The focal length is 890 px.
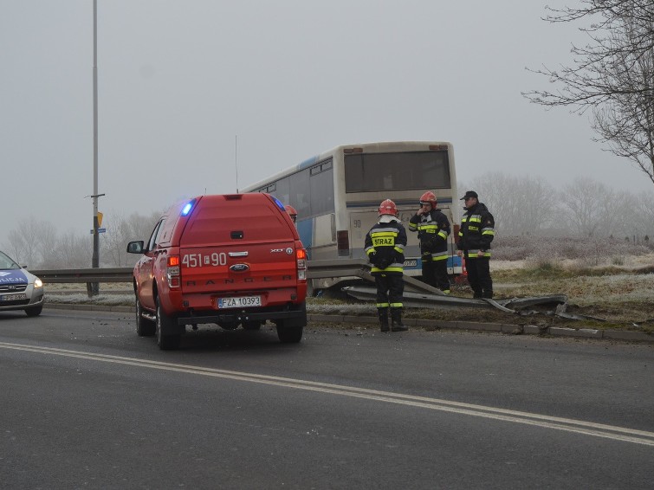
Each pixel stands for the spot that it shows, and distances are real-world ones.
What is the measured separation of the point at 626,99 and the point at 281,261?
6584 mm

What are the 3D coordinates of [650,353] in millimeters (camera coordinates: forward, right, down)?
(10100, 3669, 1231)

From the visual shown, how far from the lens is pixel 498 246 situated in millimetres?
52339

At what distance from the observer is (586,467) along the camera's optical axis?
5175 millimetres

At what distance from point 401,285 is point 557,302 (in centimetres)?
254

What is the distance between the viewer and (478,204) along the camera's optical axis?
1601cm

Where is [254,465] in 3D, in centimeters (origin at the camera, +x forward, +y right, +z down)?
(539, -44, 133)

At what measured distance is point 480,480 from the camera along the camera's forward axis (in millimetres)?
4945

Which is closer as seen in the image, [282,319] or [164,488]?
[164,488]

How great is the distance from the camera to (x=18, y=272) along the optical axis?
770 inches

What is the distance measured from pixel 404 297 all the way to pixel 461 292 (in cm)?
445

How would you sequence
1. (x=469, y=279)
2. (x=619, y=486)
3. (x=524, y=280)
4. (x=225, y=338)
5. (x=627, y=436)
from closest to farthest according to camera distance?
1. (x=619, y=486)
2. (x=627, y=436)
3. (x=225, y=338)
4. (x=469, y=279)
5. (x=524, y=280)

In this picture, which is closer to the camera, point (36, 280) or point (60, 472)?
point (60, 472)

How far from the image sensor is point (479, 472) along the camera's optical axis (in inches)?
201

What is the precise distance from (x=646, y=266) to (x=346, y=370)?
616 inches

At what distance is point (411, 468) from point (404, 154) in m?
15.4

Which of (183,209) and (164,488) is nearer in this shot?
(164,488)

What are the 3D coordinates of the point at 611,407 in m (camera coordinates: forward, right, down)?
(6.96, 2.22, 1.27)

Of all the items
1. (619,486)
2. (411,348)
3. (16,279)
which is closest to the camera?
(619,486)

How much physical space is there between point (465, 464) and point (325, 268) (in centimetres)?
1211

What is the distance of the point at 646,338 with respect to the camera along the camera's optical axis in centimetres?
1113

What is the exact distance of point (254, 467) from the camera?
5356mm

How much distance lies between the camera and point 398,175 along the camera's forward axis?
20124mm
